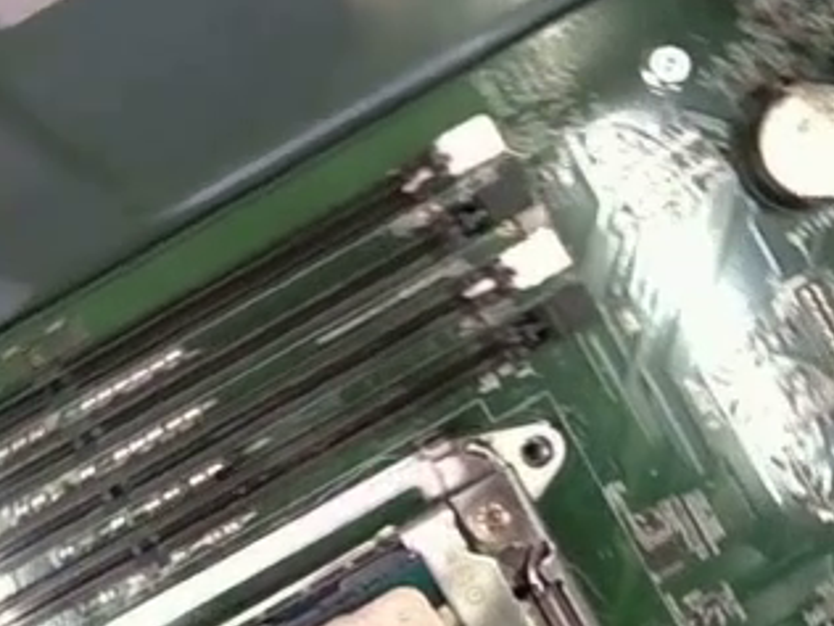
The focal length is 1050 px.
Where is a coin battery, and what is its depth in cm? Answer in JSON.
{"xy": [816, 138], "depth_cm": 17.3}
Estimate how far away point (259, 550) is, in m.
0.178
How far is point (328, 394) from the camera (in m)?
0.179
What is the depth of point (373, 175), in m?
0.178
